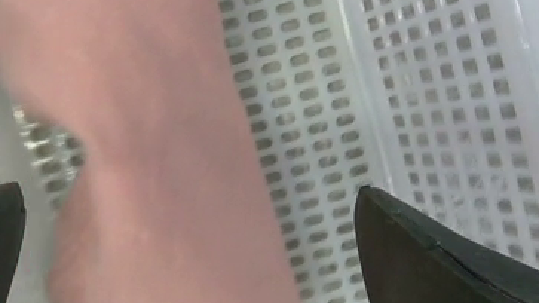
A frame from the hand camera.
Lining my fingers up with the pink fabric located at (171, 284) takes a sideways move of 10 mm left.
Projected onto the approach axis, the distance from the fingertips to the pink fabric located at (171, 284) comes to 25 mm.
